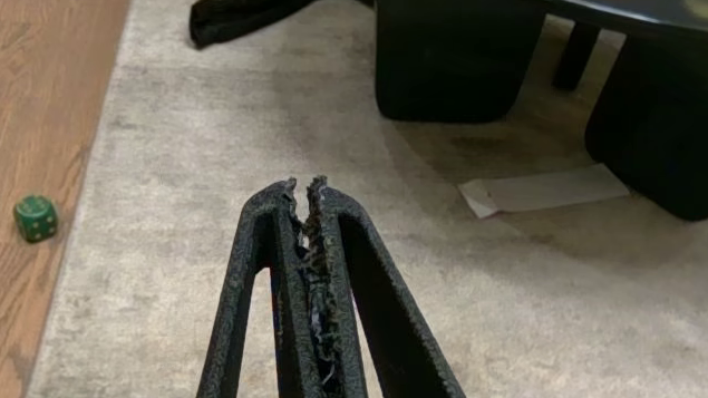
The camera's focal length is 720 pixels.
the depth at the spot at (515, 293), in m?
1.024 m
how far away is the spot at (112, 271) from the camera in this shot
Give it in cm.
93.6 cm
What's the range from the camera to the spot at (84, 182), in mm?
1064 mm
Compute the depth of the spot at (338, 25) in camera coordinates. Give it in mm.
1521 mm
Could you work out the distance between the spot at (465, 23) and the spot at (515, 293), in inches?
16.3 in
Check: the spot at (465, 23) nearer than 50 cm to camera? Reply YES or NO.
NO
